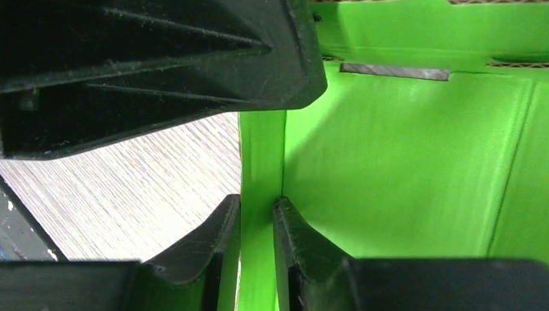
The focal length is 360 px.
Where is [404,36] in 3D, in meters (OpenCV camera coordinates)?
(0.030, -0.028, 0.083)

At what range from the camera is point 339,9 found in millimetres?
83

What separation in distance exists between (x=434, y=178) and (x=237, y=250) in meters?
0.071

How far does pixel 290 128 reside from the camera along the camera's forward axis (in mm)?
140

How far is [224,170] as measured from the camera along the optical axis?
162 mm

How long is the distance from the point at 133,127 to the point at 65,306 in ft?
0.160

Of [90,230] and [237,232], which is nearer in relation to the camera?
[237,232]

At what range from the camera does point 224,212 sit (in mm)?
119

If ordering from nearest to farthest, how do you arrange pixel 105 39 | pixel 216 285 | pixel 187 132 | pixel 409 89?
pixel 105 39
pixel 216 285
pixel 409 89
pixel 187 132

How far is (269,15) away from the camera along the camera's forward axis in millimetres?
67

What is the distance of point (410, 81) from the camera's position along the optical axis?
0.113m

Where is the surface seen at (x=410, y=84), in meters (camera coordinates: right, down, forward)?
(0.043, -0.022, 0.113)

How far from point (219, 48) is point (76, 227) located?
0.220m

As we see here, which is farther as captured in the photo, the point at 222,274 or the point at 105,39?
the point at 222,274

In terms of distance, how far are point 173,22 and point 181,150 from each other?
0.116 meters

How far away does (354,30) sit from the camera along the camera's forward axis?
8.7cm

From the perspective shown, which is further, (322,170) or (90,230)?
(90,230)

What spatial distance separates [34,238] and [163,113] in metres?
0.261

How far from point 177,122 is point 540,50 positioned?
7.9 centimetres

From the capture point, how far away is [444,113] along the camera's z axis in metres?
0.110

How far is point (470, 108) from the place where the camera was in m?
0.105

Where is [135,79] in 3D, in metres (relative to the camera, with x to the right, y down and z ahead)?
(-0.029, -0.016, 0.072)

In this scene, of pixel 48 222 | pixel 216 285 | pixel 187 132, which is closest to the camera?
pixel 216 285
